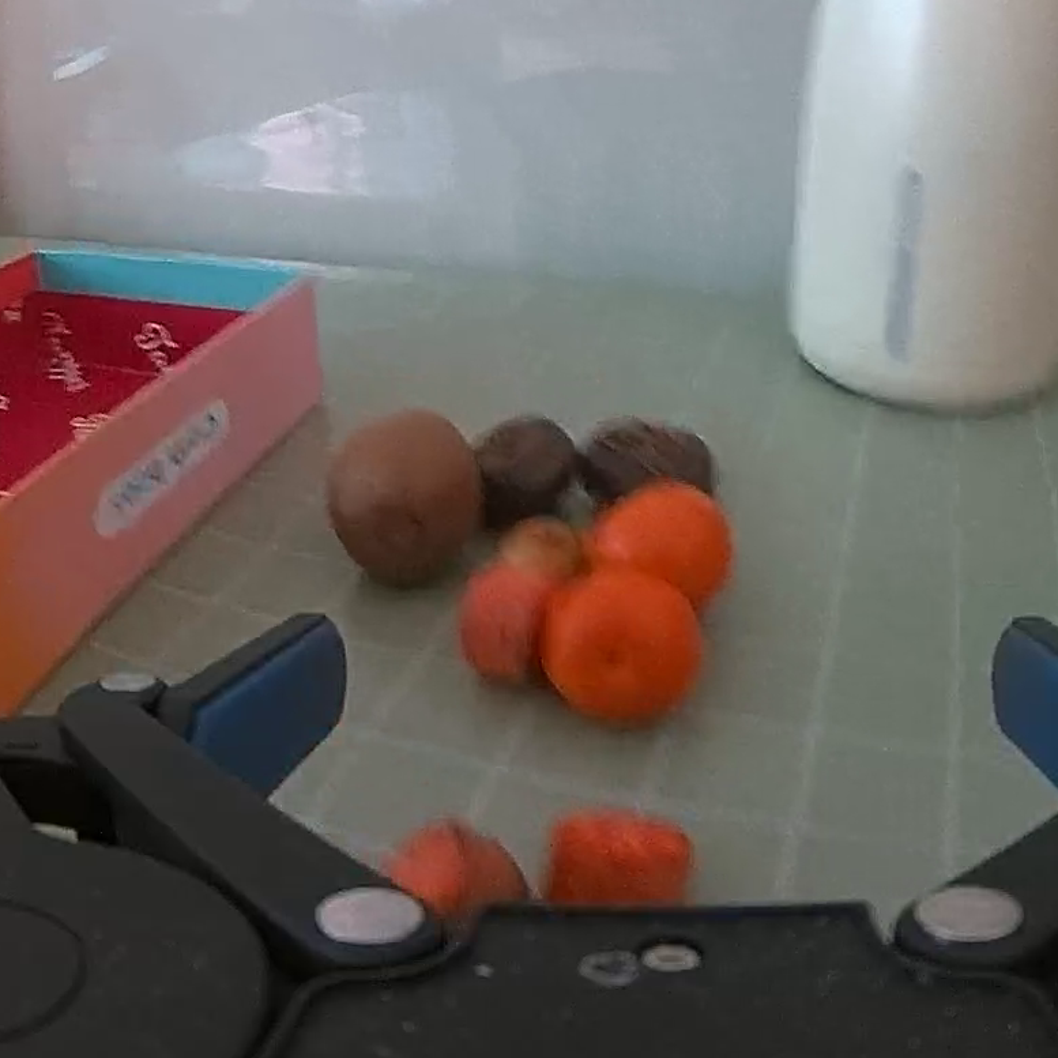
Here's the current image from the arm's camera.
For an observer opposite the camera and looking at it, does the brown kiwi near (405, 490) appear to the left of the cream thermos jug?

no

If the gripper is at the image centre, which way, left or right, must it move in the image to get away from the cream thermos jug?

left

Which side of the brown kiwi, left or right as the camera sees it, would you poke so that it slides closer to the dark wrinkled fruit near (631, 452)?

left

